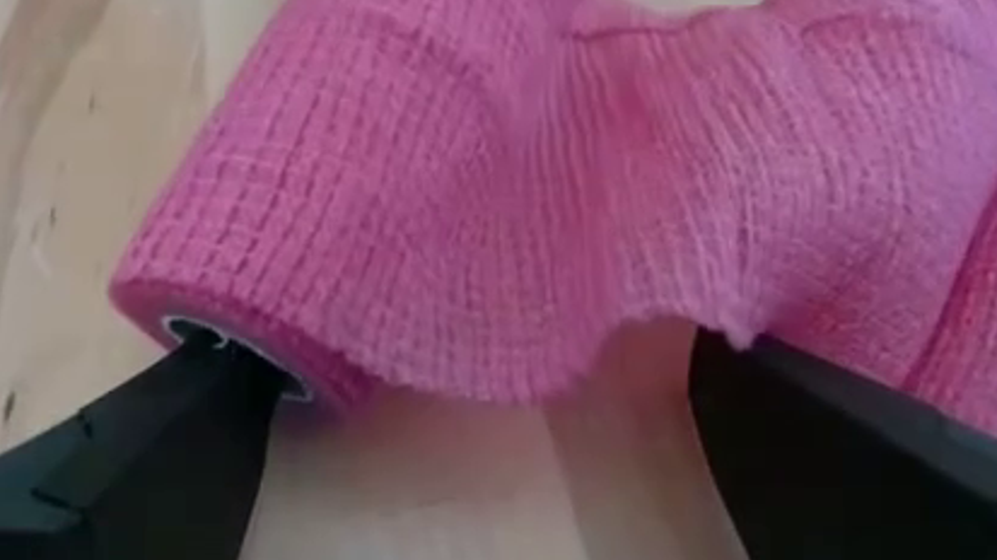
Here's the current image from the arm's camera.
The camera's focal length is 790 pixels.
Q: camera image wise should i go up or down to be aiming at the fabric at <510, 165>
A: up
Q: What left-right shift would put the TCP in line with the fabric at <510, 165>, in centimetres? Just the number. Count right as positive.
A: 0.2
